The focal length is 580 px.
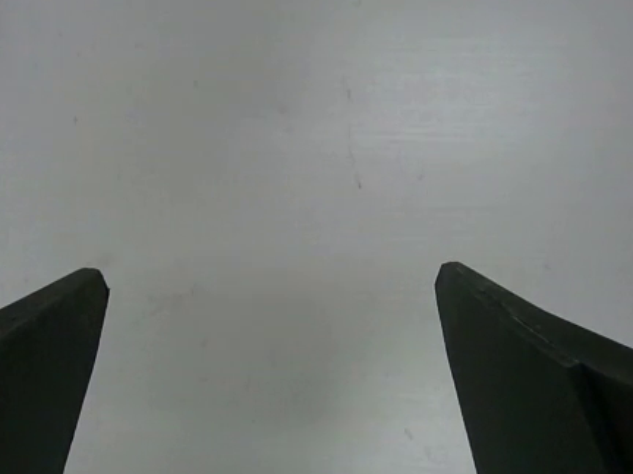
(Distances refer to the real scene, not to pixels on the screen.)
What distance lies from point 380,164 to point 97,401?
25.3cm

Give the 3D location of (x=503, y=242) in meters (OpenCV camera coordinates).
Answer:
(0.112, 0.003, 0.354)

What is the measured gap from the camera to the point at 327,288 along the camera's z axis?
37.1 cm

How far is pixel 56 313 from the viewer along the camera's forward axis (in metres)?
0.12

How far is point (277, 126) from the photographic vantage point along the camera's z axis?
0.36 meters

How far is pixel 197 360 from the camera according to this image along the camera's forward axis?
38.9cm

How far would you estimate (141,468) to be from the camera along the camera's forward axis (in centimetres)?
40.4

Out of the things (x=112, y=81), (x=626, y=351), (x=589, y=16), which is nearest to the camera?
(x=626, y=351)

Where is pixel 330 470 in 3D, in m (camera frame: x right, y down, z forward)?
(0.009, 0.152, 0.387)

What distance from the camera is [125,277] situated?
0.39 m

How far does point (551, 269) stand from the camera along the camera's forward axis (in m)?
0.35

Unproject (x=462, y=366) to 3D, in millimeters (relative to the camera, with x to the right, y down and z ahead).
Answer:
(32, 29, 133)

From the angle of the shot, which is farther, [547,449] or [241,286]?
[241,286]

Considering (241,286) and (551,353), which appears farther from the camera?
(241,286)

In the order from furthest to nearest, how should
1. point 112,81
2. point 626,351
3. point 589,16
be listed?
point 112,81 → point 589,16 → point 626,351

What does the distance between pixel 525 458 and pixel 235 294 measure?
294mm

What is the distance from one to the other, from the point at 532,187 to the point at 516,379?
27.0cm

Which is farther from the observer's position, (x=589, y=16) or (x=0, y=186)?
(x=0, y=186)

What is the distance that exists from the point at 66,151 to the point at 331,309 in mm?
207

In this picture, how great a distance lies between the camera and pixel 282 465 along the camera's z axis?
15.39 inches

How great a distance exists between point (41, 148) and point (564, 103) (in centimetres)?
33.6

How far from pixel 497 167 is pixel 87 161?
0.26 meters

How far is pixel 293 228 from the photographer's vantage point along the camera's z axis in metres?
0.37
